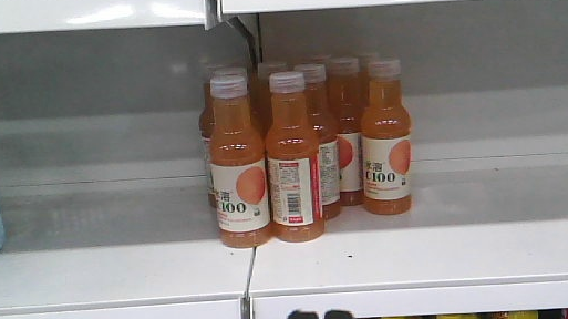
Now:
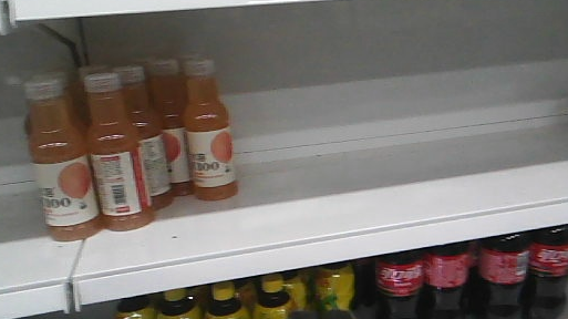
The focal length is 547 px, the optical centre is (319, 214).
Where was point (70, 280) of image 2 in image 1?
[246, 296]
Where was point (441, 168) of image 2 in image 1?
out of view
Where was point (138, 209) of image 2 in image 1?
[311, 220]
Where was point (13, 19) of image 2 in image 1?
[220, 12]
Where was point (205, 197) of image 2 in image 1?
[374, 210]
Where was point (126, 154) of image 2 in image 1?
[305, 161]
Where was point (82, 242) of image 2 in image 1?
[253, 250]
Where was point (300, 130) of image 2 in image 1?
[481, 139]
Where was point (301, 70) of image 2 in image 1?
[491, 71]
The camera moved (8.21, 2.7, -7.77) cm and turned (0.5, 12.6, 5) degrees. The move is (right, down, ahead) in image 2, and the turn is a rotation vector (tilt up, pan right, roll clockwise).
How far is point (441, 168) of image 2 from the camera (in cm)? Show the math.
Same point in image 1: out of view, so can't triangulate
Depth ≈ 87.9 cm
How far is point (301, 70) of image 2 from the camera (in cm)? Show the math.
Same point in image 1: (491, 71)
Lens distortion: small
With the camera's turn undone = (491, 71) rotated by (-0.5, -12.6, -5) degrees = (353, 73)
Parallax in x = 353 − 301 = 52 px
Pixels from centre = 353 − 319 = 34 px
Depth = (focal length × move right − pixels from centre × move ahead) / parallax = (547 × 8.21 − 34 × (-7.77)) / 52 = (4490.87 − (-264.18)) / 52 = 4755.05 / 52 = 91.4 cm
